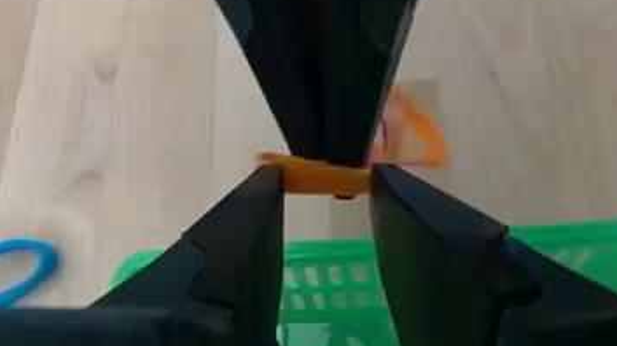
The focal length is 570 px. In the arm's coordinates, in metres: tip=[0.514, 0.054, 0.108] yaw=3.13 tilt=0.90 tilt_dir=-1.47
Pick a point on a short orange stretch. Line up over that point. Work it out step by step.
Short orange stretch: at (318, 179)
Where the gripper would land: (347, 272)
Gap right in the picture ~ -0.003 m
Gap up in the picture ~ 0.004 m
Picture right, in the arm's axes = (cos(yaw), sin(yaw)) = (cos(3.13), sin(3.13)) = (-1.000, 0.012)
Picture up, in the arm's axes = (-sin(yaw), cos(yaw)) = (-0.012, -1.000)
Move = gap right * picture right + gap up * picture up = -0.003 * (-1.000, 0.012) + 0.004 * (-0.012, -1.000) = (0.003, -0.004) m
Goal = tip + move = (0.514, 0.054) + (0.003, -0.004) = (0.517, 0.050) m
Distance to move = sqrt(0.003**2 + (-0.004)**2) = 0.005 m
Lined up to begin with (within 0.02 m)? 0.005 < 0.02, so yes
